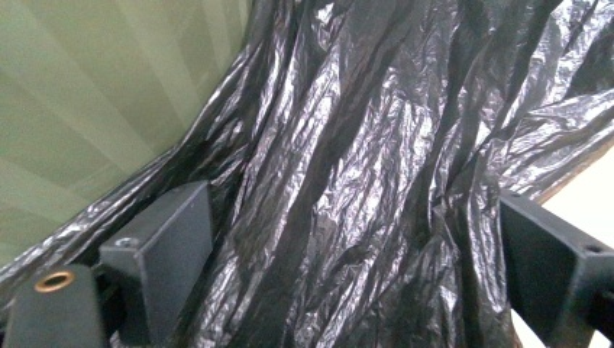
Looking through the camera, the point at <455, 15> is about 5.4 inches away.
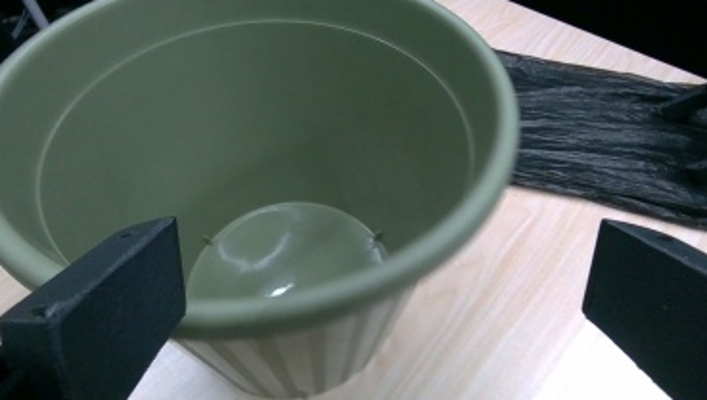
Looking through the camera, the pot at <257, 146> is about 12.4 inches away.
